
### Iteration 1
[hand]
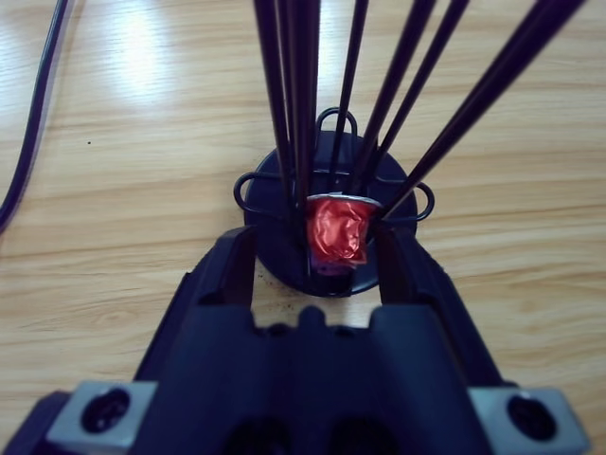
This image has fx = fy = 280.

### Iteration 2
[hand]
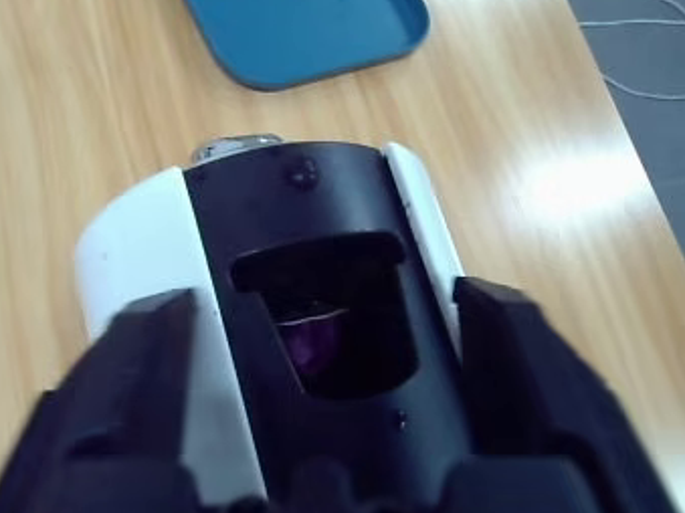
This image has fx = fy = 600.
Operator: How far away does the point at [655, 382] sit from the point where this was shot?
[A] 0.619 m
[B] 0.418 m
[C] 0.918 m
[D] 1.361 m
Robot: [B] 0.418 m
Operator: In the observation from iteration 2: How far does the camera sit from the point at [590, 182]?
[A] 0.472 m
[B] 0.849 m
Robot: [A] 0.472 m
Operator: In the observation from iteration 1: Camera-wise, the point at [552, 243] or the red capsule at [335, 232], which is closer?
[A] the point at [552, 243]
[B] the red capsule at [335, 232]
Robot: [B] the red capsule at [335, 232]
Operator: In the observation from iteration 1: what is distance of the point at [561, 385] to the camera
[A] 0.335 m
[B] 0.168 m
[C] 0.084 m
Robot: [B] 0.168 m
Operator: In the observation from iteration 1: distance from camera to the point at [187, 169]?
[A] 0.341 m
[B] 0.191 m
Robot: [B] 0.191 m
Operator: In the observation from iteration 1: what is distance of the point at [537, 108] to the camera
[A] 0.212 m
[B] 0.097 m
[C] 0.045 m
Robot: [A] 0.212 m
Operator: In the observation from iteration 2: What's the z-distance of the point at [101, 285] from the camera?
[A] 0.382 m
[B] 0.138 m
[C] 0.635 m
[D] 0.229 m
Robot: [B] 0.138 m
